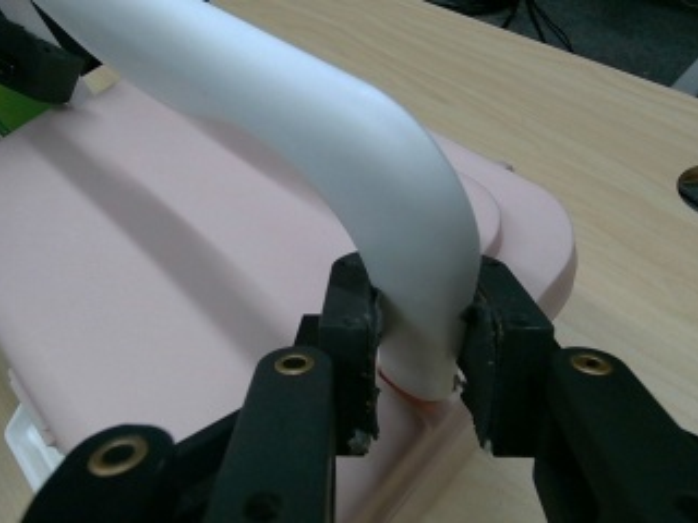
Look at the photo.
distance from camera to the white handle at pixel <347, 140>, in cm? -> About 7.7 cm
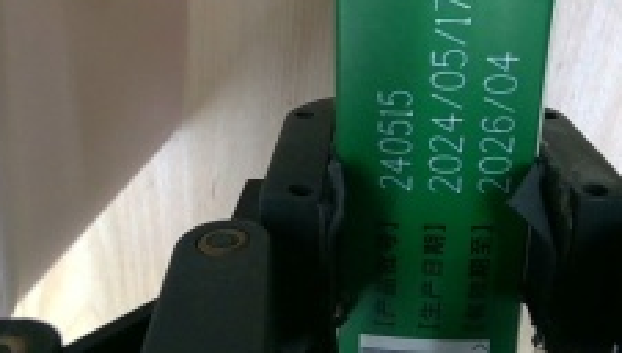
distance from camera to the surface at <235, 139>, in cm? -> About 23.9 cm
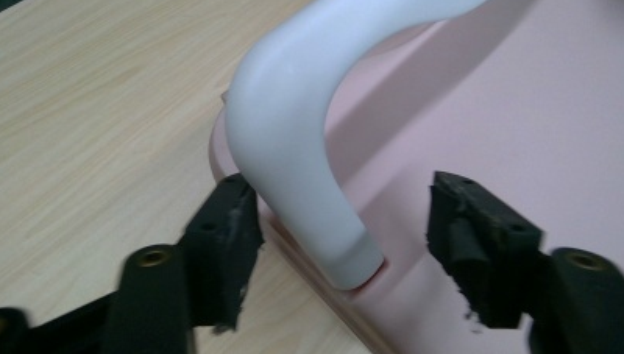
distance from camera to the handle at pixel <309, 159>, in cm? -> About 8.3 cm
